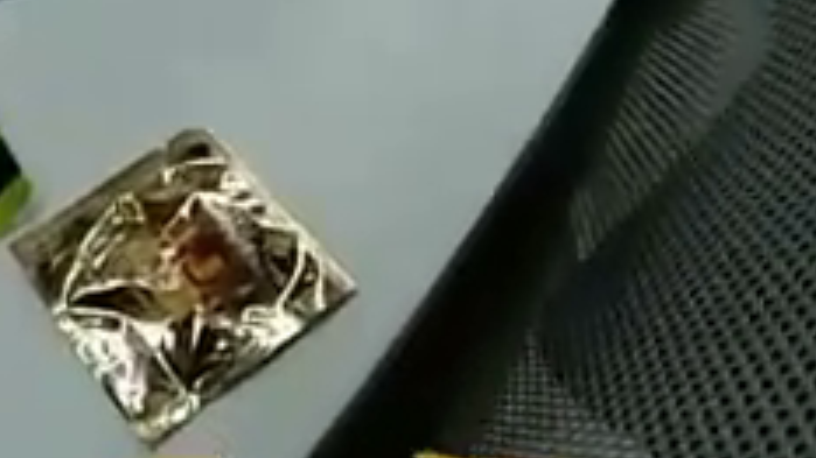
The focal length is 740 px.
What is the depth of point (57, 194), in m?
0.188
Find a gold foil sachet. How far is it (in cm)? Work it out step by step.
Position in the image: (180, 277)
Edges: (77, 348), (275, 203)
Span in the image = √((275 - 77)² + (348 - 203)²) = 245 px
Real span ≈ 6.0 cm
Depth = focal length × real span / span in the image = 740 × 6.0 / 245 = 18.1 cm
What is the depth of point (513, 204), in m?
0.191
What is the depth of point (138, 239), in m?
0.179
